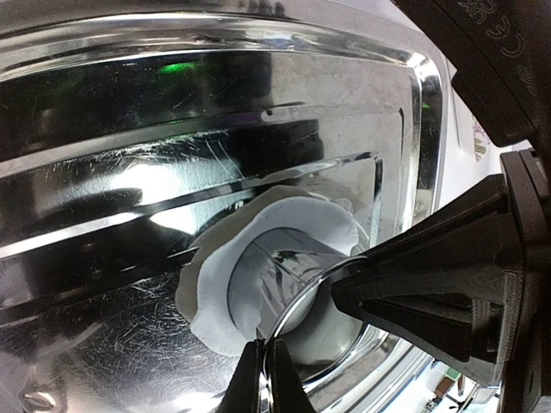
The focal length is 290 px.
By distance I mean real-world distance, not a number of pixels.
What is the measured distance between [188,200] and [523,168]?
0.403ft

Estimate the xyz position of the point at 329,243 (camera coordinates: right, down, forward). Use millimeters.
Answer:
(27, 19, 126)

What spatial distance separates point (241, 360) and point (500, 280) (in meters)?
0.078

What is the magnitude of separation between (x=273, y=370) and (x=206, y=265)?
42mm

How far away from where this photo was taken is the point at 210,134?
90 mm

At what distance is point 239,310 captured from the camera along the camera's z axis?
0.106m

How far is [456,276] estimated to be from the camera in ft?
0.241

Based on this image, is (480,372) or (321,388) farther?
(321,388)

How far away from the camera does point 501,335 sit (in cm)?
6.8

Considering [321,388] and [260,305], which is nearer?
[260,305]

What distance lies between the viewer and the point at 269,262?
0.340 ft

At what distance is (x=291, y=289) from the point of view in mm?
93

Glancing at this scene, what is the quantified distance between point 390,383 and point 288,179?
0.286 m

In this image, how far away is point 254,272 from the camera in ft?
0.342

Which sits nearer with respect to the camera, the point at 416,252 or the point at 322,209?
the point at 416,252

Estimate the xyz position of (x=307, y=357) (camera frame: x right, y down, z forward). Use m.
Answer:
(0.018, 0.070, 0.117)

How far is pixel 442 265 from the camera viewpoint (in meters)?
0.078
